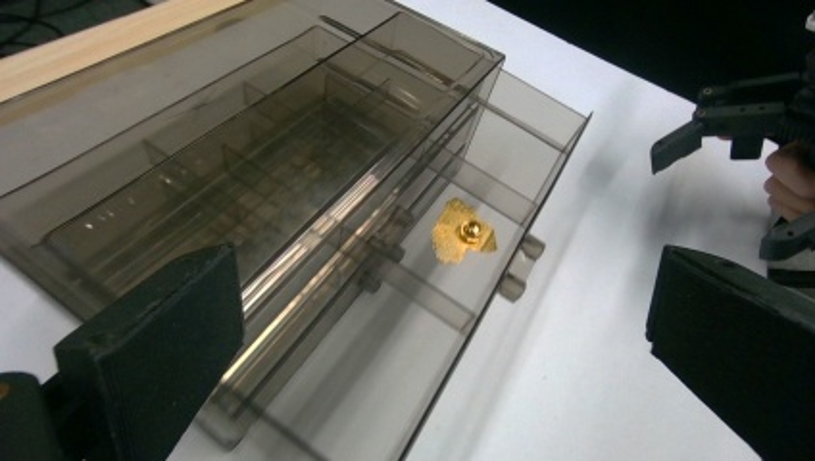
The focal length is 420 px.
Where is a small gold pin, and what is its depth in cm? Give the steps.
Location: (462, 233)
Endpoints: (432, 238), (483, 221)
Size in the image = √((483 - 432)² + (238 - 221)²) = 54 px
True size ≈ 2.7 cm
Depth = focal length × true size / size in the image = 420 × 2.7 / 54 = 21.0 cm
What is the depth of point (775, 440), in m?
0.07
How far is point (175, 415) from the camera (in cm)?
6.8
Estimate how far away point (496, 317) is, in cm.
26.6
